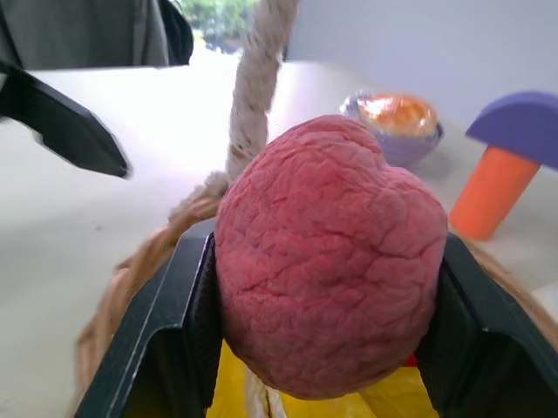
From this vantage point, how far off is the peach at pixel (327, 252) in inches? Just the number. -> 2.4
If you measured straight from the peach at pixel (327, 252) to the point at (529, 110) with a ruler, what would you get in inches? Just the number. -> 13.1
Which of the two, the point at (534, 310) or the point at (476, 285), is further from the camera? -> point at (534, 310)
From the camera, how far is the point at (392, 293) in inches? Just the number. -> 2.4
